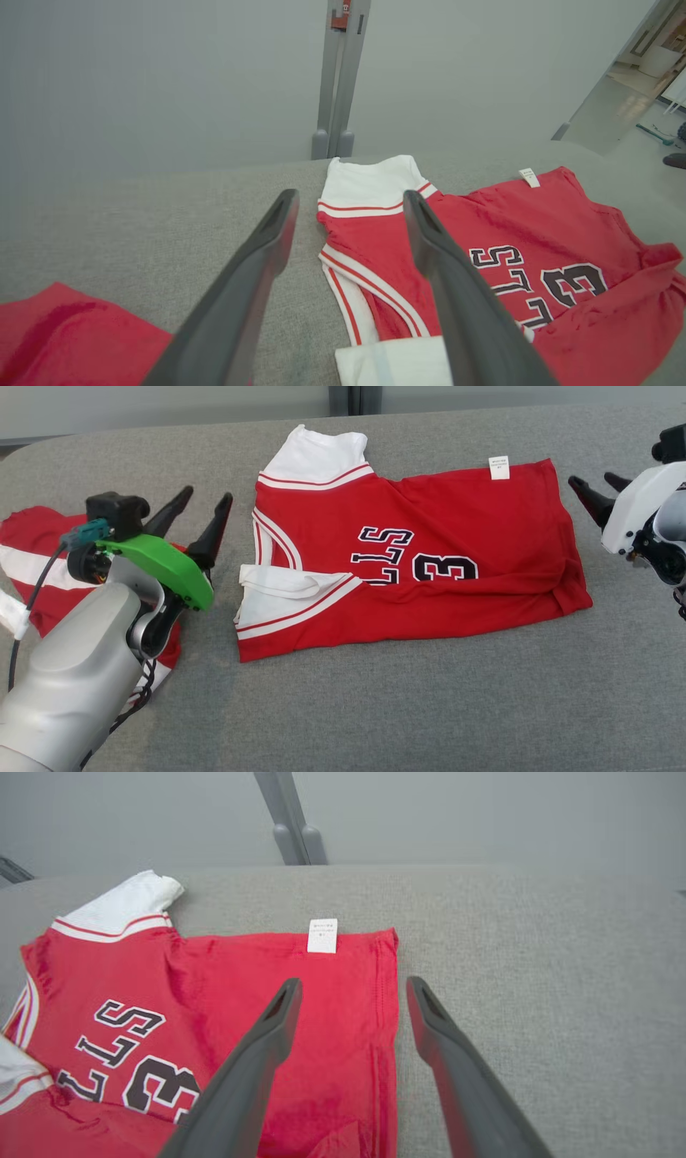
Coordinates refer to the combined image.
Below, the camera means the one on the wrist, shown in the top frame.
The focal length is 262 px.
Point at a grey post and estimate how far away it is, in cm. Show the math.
Pixel: (340, 80)
Edge pixels: (321, 77), (355, 81)
Span in pixels = sqrt((355 - 321)**2 + (81 - 77)**2) = 34 px
Physical span ~ 7.9 cm
Distance = focal length * physical span / span in pixels = 262 * 7.9 / 34 = 60.9 cm
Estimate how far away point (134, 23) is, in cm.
40.8
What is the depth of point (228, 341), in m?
0.056
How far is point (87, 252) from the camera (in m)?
0.221
